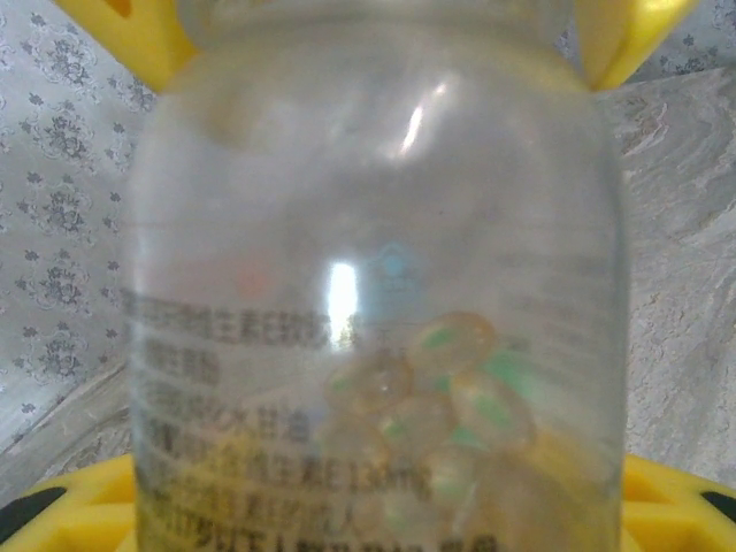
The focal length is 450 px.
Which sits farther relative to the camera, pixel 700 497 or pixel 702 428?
pixel 702 428

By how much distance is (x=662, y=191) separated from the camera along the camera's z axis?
391mm

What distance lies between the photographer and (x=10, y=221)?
48.9 centimetres

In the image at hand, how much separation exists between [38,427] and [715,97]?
82.0cm

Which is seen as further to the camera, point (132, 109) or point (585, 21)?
point (132, 109)

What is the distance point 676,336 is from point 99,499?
1.040 ft

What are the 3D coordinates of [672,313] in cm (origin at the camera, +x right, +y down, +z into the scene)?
(19.7, 2.4, 29.5)

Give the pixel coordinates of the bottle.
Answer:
(380, 230)

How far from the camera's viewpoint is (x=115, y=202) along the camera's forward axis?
57.1cm

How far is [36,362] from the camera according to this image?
0.513 metres

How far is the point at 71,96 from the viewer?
527 mm

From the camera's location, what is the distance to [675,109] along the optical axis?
19.08 inches

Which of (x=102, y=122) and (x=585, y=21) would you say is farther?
(x=102, y=122)

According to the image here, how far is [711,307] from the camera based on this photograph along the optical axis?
286 millimetres

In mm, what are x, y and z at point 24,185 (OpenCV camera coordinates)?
(-389, -101, 497)

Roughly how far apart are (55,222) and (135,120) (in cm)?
16.5

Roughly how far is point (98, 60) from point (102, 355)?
366 millimetres

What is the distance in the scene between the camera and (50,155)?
1.686ft
